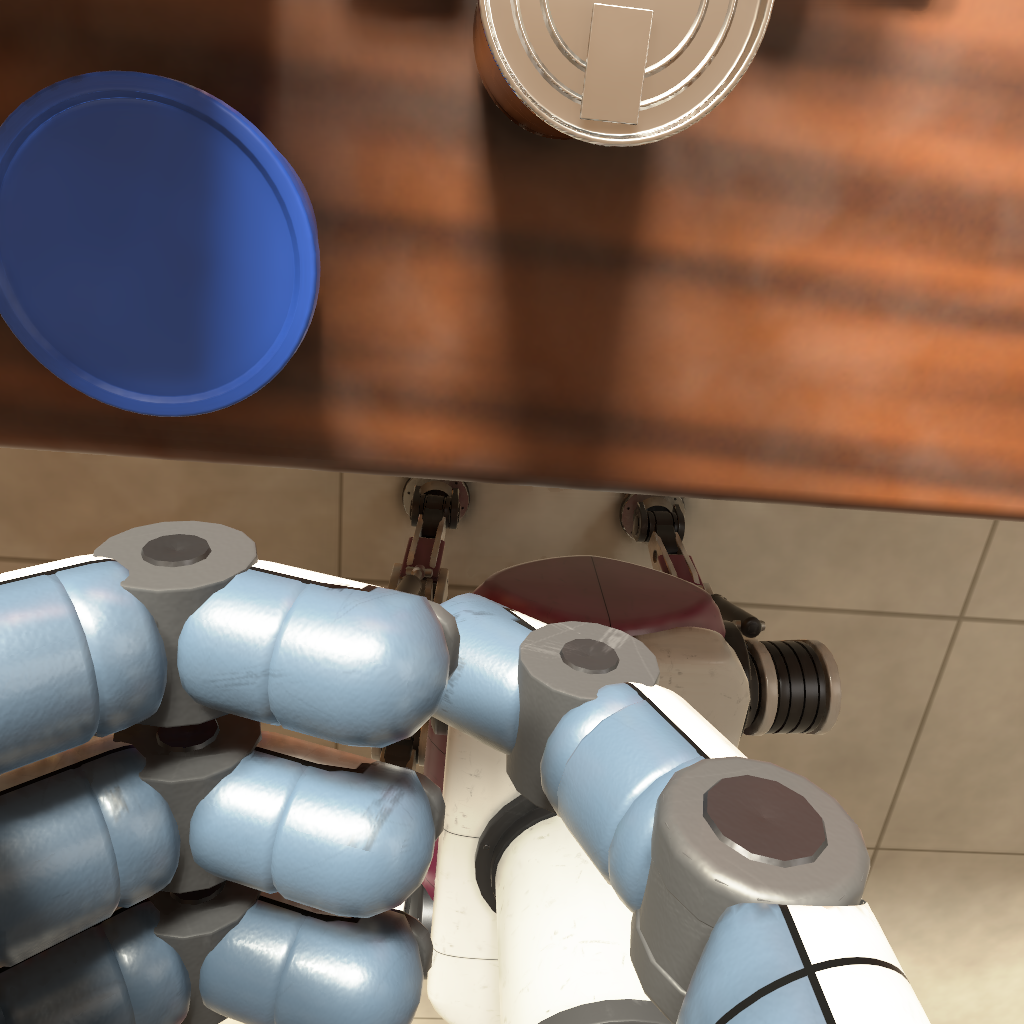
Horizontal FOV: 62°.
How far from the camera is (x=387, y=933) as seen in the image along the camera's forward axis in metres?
0.10

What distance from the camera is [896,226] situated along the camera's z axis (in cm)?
34.1

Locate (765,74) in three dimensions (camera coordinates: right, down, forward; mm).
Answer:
(94, -163, 316)

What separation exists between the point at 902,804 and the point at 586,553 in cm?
79.5

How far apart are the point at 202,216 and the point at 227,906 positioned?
221mm

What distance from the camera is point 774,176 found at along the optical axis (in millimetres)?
331

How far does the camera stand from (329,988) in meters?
0.10

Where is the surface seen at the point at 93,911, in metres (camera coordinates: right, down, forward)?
(-0.042, 0.040, 0.086)

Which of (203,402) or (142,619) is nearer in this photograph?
(142,619)

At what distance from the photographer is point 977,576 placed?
1.35 m

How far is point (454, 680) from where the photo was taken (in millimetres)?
119

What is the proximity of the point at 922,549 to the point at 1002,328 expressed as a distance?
106.5 centimetres

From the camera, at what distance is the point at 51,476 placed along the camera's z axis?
1.21 m

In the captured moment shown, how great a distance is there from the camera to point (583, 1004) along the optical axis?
23.06 inches

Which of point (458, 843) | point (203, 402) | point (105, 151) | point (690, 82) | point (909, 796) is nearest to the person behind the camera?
point (690, 82)

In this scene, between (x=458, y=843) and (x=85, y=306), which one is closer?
(x=85, y=306)

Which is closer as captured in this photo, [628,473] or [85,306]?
[85,306]

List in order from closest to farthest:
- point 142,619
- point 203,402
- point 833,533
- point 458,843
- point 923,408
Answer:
point 142,619, point 203,402, point 923,408, point 458,843, point 833,533

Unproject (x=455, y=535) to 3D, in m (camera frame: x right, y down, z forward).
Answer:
(-0.085, 0.035, 1.275)

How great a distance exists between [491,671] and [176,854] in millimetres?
45

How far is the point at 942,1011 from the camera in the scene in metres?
1.79

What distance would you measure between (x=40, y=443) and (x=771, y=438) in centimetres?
31.6

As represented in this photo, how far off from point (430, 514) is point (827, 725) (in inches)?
22.64
